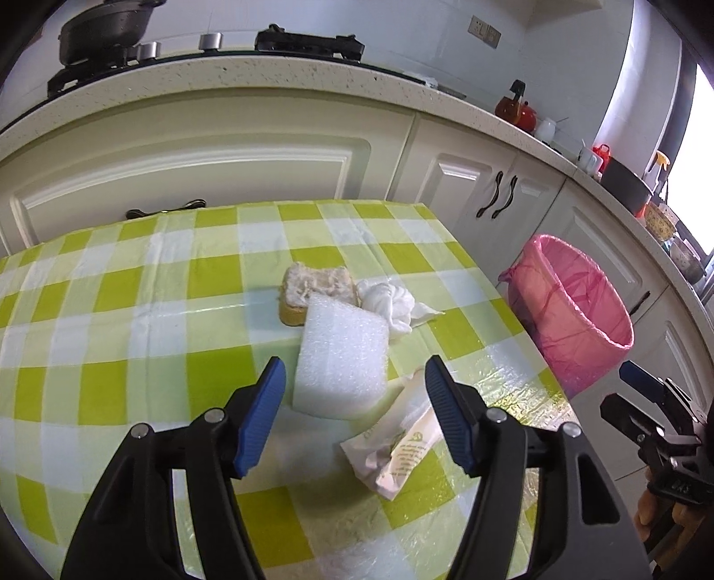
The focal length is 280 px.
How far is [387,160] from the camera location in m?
0.407

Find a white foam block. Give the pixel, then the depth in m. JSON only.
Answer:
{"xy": [341, 353], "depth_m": 0.155}

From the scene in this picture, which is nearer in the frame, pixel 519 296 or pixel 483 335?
pixel 483 335

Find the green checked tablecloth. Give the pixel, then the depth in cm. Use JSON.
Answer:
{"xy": [134, 312], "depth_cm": 19.8}

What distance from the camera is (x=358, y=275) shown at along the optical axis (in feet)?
0.985

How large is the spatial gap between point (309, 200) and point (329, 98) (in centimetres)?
15.4

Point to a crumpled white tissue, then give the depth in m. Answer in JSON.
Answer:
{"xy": [388, 303], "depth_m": 0.223}

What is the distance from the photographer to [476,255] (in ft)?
2.408

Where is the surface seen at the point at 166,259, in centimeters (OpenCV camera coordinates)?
(-20.7, -3.7, 24.9)

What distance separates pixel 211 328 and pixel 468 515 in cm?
26.4

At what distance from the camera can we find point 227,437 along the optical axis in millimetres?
68

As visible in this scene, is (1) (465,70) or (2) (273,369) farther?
(1) (465,70)

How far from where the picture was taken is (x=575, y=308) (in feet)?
0.807

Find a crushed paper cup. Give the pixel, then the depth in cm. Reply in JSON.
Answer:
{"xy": [401, 445], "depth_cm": 14.3}

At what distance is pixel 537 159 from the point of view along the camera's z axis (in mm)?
507

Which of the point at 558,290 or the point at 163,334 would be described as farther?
the point at 558,290

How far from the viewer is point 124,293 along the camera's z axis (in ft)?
0.675

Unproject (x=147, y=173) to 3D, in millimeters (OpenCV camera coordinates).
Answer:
(-279, -162, 265)

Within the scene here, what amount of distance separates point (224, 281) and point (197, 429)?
21.0cm

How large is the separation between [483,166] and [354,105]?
1.038 feet

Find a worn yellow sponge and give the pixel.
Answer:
(312, 290)

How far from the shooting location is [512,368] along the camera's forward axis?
0.260 meters
